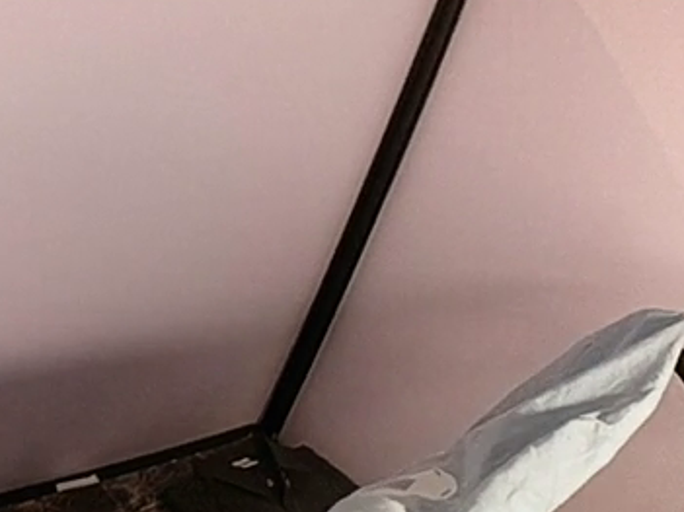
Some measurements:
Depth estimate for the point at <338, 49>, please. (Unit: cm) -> About 81.6 centimeters
